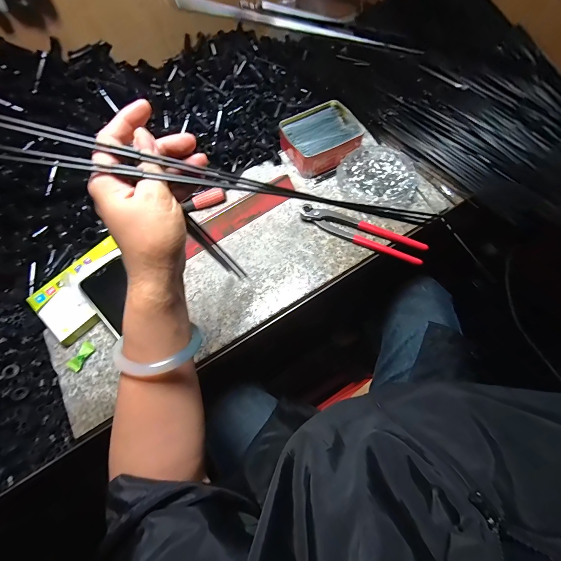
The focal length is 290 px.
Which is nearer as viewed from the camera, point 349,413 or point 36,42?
point 349,413

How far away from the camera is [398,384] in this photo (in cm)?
49.0

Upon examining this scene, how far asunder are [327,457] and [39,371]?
0.399 meters

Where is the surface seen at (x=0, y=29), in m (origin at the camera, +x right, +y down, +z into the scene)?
(-0.459, -0.411, 0.471)

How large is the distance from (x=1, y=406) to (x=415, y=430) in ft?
1.668

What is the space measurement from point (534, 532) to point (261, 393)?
1.327ft

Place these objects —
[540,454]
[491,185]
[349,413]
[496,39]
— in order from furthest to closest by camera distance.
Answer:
[496,39] > [491,185] > [349,413] > [540,454]

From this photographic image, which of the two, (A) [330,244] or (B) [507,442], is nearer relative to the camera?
(B) [507,442]

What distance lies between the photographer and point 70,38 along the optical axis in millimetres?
520

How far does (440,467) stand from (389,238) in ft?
1.027

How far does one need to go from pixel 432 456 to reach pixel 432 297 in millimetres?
376

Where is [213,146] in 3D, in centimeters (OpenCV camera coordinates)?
(-11.8, -23.5, 50.3)

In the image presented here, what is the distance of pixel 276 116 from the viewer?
1.770 feet

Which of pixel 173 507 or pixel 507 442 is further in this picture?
pixel 507 442

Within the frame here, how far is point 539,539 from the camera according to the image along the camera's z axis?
16.3 centimetres

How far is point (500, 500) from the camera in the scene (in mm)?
194

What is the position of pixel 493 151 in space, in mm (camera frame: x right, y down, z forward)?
(380, -229, 513)

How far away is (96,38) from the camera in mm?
546

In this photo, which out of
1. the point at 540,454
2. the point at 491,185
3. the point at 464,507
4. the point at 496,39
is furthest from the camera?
the point at 496,39

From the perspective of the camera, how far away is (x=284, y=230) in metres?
0.469

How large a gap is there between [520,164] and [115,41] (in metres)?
0.790

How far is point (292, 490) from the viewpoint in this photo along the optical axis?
246 millimetres

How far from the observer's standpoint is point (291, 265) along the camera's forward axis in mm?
442
